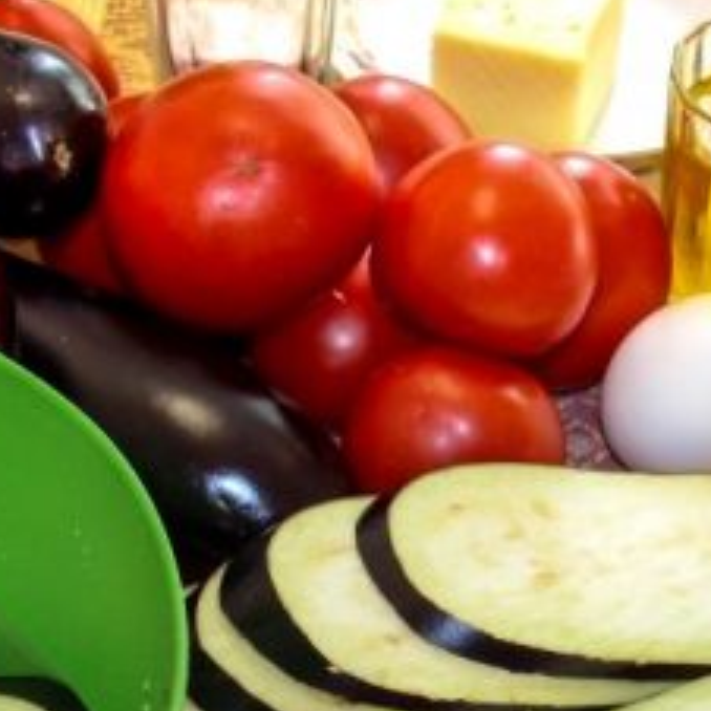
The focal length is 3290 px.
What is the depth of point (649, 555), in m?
0.784
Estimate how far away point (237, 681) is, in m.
0.749
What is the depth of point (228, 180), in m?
0.817
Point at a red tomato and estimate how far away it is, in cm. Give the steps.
Pixel: (237, 196)
Endpoints: (121, 265), (357, 124)
Size in pixels = √((357 - 121)² + (265 - 124)²) = 275 px
True size ≈ 6.9 cm
Distance = focal length × true size / size in pixels = 3290 × 6.9 / 275 = 82.5 cm
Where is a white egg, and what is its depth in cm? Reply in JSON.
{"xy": [699, 385], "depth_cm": 83.0}
